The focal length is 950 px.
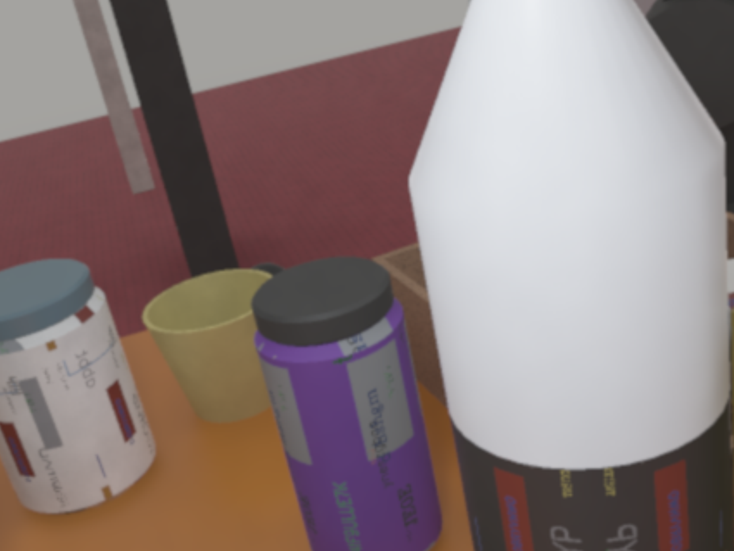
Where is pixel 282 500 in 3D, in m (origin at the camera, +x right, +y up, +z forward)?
(-0.048, -0.128, 0.539)

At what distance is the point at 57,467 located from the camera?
546 mm

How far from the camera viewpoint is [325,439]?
0.43 meters

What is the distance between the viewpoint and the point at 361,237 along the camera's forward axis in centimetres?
268.4

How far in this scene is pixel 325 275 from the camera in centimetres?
44.3

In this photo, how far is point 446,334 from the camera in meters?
0.28

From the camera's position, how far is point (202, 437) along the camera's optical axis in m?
0.62

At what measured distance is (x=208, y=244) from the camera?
2.55m

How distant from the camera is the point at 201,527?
0.53 meters

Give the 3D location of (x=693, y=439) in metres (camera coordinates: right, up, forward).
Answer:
(0.093, -0.047, 0.270)

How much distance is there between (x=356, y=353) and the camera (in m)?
0.41
